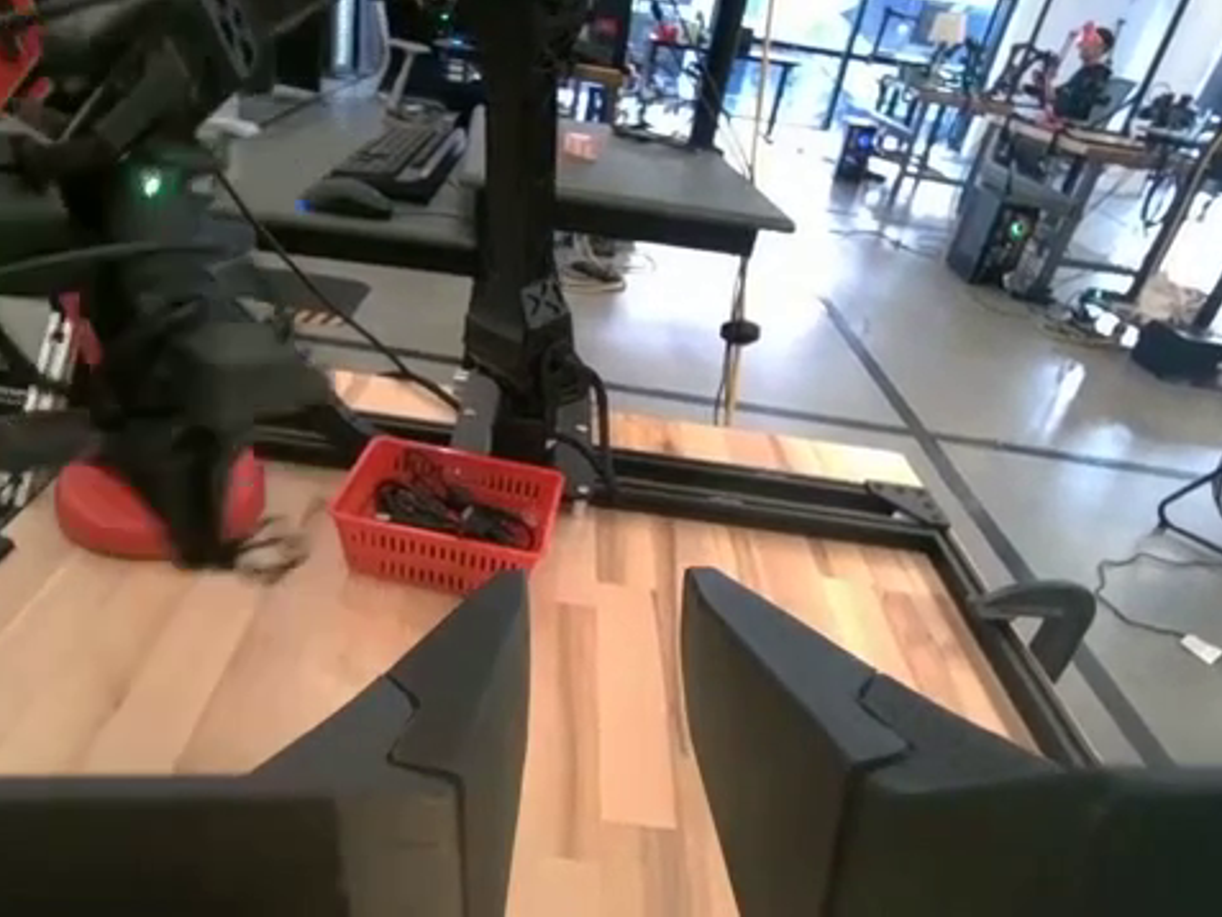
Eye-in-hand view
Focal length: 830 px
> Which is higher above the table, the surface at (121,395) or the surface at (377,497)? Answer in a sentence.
Of the surface at (121,395) and the surface at (377,497), the surface at (121,395) is higher.
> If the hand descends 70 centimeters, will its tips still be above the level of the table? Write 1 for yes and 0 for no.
0.
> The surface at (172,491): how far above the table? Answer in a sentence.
The surface at (172,491) is 13.7 centimeters above the table.
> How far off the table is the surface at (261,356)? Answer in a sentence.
The surface at (261,356) is 21.3 centimeters above the table.
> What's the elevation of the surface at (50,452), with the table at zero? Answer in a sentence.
Relative to the table, the height of the surface at (50,452) is 18.1 centimeters.
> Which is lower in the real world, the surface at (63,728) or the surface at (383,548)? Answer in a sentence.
The one that's lower is the surface at (63,728).
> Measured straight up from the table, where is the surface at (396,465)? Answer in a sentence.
Relative to the table, the height of the surface at (396,465) is 3.3 centimeters.
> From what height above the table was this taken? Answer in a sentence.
The lens's height over the table is 40.3 centimeters.
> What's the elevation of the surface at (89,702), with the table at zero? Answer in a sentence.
Measured up from the table, the surface at (89,702) is at 0.0 centimeters.
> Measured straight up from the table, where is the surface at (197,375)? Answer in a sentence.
Measured up from the table, the surface at (197,375) is at 20.5 centimeters.
